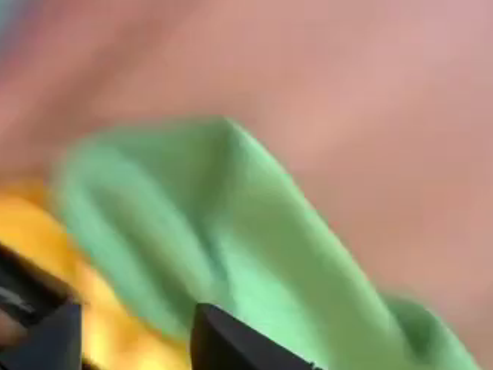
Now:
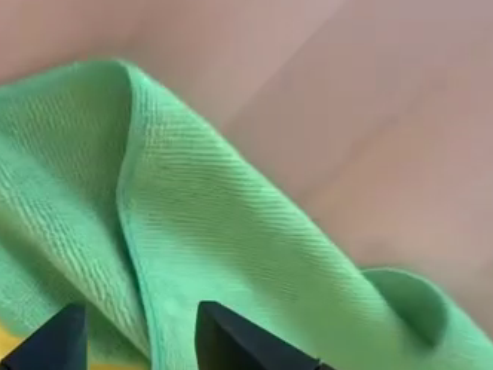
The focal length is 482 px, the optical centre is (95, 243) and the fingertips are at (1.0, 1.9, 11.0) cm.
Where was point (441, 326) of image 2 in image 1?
[433, 342]
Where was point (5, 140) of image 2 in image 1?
[141, 167]
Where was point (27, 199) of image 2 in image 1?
[150, 211]
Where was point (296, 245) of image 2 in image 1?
[333, 269]
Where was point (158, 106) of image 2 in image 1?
[251, 156]
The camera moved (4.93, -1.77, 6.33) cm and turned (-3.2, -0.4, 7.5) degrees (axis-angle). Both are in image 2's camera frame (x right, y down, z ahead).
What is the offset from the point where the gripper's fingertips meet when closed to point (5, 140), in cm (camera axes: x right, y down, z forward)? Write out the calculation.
Same point in image 1: (141, 167)
Lens distortion: small
Corrected for the turn = (141, 167) rotated by (3.2, 0.4, -7.5) degrees = (133, 133)
Parallax in x = 133 − 5 = 128 px
Pixels from centre = 133 − 95 = 38 px
Depth = (focal length × move right − pixels from centre × move ahead) / parallax = (482 × 4.93 − 38 × 6.33) / 128 = (2376.26 − 240.54) / 128 = 2135.72 / 128 = 16.7 cm
Right of the camera = (x − centre x) × depth / focal length = (5 − 95) × 16.7 / 482 = -3.1 cm
Down from the camera = (y − centre y) × depth / focal length = (140 − 243) × 16.7 / 482 = -3.6 cm
Offset = (right, down, depth) − fingertips = (-3.1, -3.6, 16.7) − (1.0, 1.9, 11.0) = (-4.1, -5.5, 5.7) cm
Between the fingers? no
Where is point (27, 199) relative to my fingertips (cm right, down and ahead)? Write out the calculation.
Same point in image 1: (150, 211)
Lens distortion: small
Corrected for the turn = (150, 211) rotated by (3.2, 0.4, -7.5) degrees = (147, 177)
Parallax in x = 147 − 27 = 120 px
Pixels from centre = 147 − 95 = 52 px
Depth = (focal length × move right − pixels from centre × move ahead) / parallax = (482 × 4.93 − 52 × 6.33) / 120 = (2376.26 − 329.16) / 120 = 2047.1 / 120 = 17.1 cm
Right of the camera = (x − centre x) × depth / focal length = (27 − 95) × 17.1 / 482 = -2.4 cm
Down from the camera = (y − centre y) × depth / focal length = (199 − 243) × 17.1 / 482 = -1.6 cm
Offset = (right, down, depth) − fingertips = (-2.4, -1.6, 17.1) − (1.0, 1.9, 11.0) = (-3.4, -3.5, 6.1) cm
Between the fingers? no
